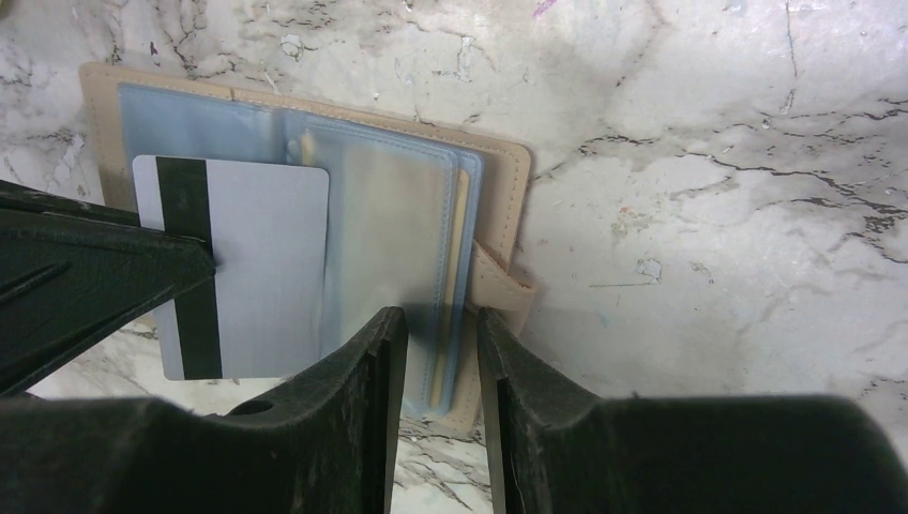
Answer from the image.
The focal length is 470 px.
The lateral offset of the tan folding card holder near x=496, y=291 from the gripper fingertips is 1.8 centimeters right.
